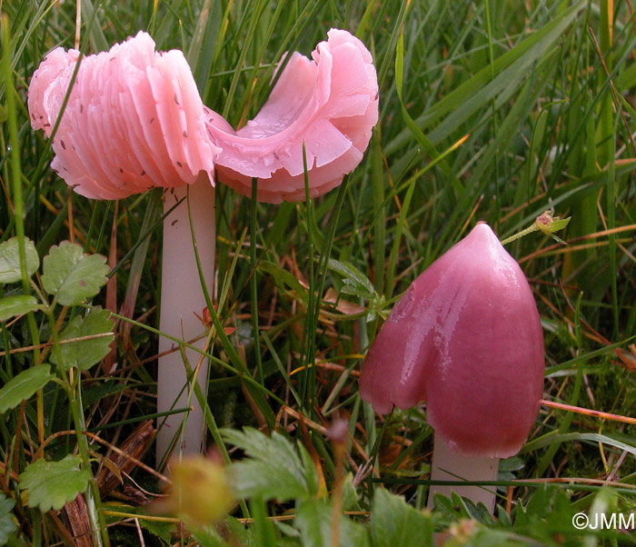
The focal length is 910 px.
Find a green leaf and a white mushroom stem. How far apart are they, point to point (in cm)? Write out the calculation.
Green leaf: at (271, 467), depth ≈ 13.2 cm
White mushroom stem: at (183, 310), depth ≈ 19.3 cm
Gap in the image plane ≈ 3.0 cm
Depth gap = 19.3 − 13.2 = 6.1 cm
Total distance = √(gap in the image plane² + depth gap²) = √(3.0² + 6.1²) = 6.8 cm
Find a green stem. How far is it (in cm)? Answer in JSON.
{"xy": [253, 277], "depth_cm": 18.9}
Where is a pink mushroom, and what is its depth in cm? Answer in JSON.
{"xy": [141, 155], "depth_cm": 16.5}
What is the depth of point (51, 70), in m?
0.174
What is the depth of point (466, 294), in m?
0.165
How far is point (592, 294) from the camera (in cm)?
24.3
